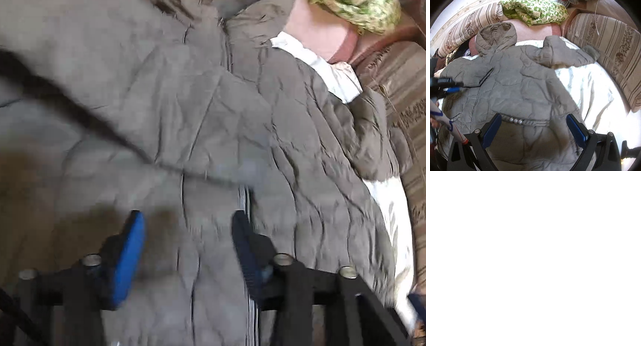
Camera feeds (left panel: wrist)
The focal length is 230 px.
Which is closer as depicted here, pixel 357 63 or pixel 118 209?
pixel 118 209

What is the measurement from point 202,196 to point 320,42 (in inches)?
23.64

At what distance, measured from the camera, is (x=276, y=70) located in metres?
0.328

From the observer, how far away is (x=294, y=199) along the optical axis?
22.7cm

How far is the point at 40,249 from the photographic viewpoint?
111 mm

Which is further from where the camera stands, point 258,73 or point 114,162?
point 258,73

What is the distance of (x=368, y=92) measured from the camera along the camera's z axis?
345 mm

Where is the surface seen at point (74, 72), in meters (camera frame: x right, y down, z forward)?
(-0.090, -0.066, 0.118)

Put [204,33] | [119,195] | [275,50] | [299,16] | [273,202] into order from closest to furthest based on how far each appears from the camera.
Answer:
[119,195] → [273,202] → [204,33] → [275,50] → [299,16]

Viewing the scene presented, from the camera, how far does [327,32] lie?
492 millimetres

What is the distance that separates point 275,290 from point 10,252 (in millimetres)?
156

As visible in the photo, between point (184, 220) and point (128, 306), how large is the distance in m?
0.077

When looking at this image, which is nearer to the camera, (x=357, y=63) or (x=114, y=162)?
(x=114, y=162)

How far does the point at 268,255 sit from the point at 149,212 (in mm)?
99

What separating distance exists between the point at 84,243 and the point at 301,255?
0.610ft

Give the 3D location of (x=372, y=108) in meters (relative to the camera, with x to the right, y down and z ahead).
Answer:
(0.297, -0.109, 0.331)

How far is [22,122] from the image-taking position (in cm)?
12.8

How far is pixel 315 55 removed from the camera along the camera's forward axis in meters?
0.526

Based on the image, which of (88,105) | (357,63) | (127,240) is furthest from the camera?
(357,63)

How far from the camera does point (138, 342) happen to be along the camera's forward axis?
4.43 inches

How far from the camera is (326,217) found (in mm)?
231

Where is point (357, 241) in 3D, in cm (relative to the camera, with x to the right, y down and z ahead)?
(18.5, 8.9, 23.7)

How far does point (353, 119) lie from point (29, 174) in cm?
45.3
